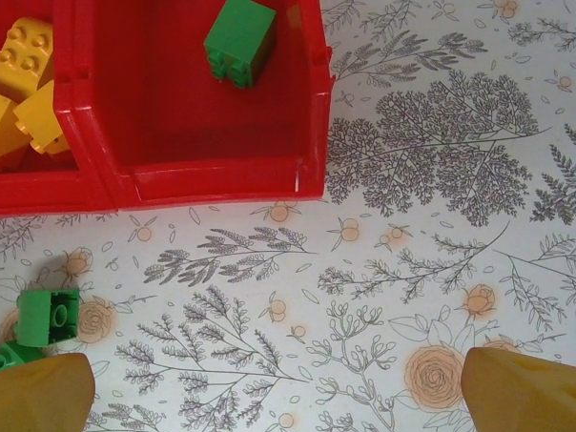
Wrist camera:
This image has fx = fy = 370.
Measured from the fingertips, the green lego at <47, 321> is 17 centimeters away.
The gripper-frame move from the fingertips to the orange-yellow brick at <38, 123> is 14 centimeters to the left, 4 centimeters up and 16 centimeters forward.
The gap between the jaw tips and the yellow lego at <24, 67> is about 25 centimeters.
To point right at the red tray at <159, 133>, I need to shift 8 centimeters to the left and 2 centimeters up.
